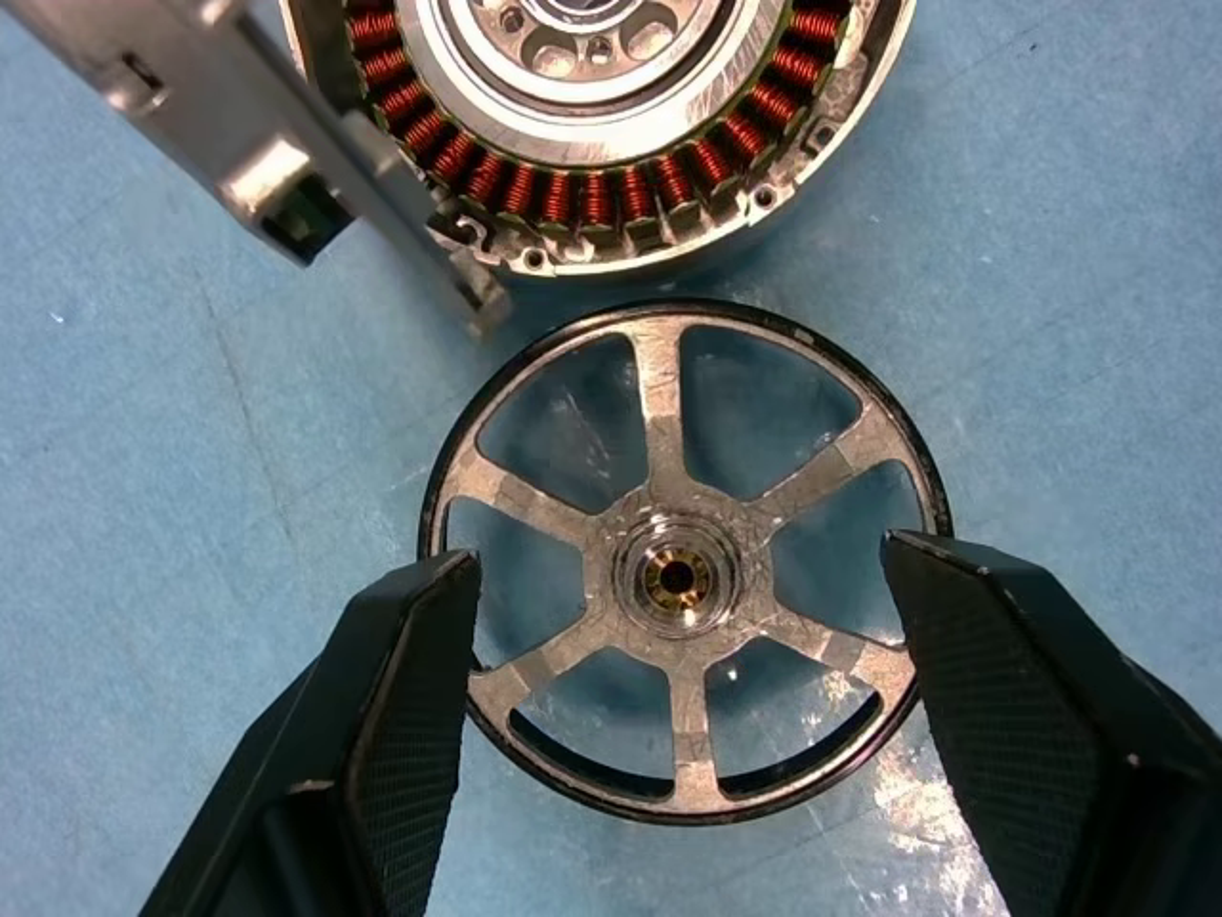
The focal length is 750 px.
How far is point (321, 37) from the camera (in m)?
0.102
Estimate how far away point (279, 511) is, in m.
0.150
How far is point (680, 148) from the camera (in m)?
0.108
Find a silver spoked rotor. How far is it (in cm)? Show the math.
Pixel: (676, 558)
Endpoints: (615, 312), (774, 811)
Apparent span = sqrt((774 - 615)**2 + (811 - 312)**2) = 524 px
True span ~ 8.7 cm
Distance from the camera = focal length * true span / apparent span = 750 * 8.7 / 524 = 12.5 cm
